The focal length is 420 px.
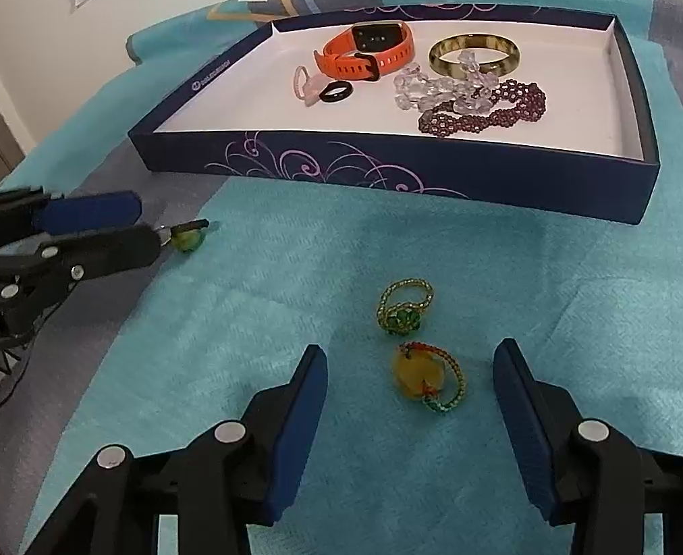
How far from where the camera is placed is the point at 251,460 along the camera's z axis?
0.07 meters

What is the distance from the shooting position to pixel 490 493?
9.8 cm

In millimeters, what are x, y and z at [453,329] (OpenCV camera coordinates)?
(37, 18, 134)

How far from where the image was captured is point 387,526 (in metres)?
0.10

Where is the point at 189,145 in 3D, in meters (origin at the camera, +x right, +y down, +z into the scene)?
(-0.090, -0.074, 0.220)

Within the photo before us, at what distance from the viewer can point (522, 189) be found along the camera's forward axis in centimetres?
14.9

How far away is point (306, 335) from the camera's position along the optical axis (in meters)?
0.15

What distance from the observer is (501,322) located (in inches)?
5.10

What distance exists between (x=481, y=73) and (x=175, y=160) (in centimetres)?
19.6

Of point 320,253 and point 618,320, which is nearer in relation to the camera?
point 618,320

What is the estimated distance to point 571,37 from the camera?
8.89 inches

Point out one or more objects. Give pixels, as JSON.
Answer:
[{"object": "black ring", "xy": [335, 93]}, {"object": "yellow bead ring", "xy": [428, 378]}, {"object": "gold bangle", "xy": [475, 54]}, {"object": "clear bead bracelet", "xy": [438, 93]}, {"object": "green bead ring", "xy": [402, 307]}, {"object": "dark red bead bracelet", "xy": [501, 117]}]

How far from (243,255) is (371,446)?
0.10 metres

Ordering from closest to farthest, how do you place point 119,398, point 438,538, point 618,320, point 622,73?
1. point 438,538
2. point 618,320
3. point 119,398
4. point 622,73

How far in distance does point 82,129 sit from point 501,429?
494mm

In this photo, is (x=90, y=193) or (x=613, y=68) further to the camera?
(x=90, y=193)

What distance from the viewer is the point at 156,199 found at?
23.8 centimetres

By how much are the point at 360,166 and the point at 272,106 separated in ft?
0.42
